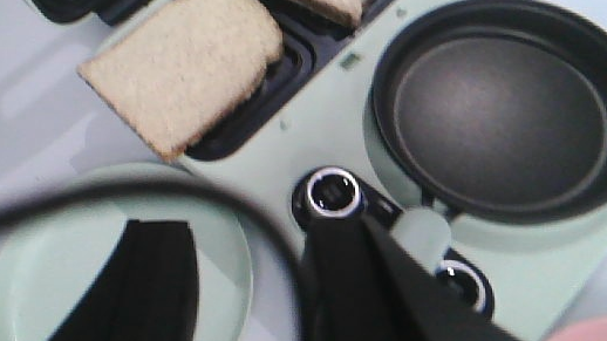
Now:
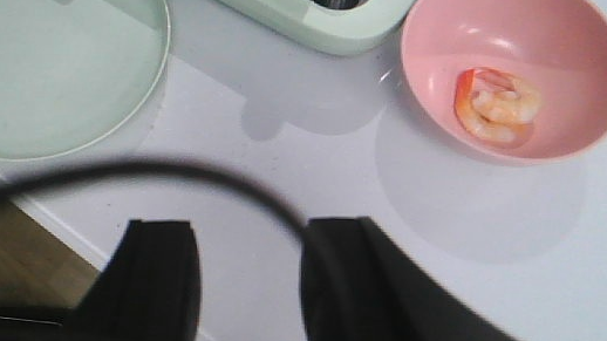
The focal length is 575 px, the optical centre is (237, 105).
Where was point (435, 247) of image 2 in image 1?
out of view
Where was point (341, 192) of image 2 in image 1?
out of view
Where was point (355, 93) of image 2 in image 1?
out of view
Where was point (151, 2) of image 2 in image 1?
[240, 258]
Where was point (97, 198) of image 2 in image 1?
out of view
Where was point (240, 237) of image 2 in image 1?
out of view
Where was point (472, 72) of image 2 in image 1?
out of view
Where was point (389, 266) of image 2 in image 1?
on the gripper
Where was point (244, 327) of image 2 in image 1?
out of view
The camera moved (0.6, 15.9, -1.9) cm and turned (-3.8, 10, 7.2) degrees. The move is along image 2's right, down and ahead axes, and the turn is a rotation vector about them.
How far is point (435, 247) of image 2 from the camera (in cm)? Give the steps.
In image 1: out of view, so can't triangulate
Estimated depth ≈ 36.5 cm
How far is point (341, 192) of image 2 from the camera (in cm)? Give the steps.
In image 1: out of view, so can't triangulate
Estimated depth ≈ 38.1 cm
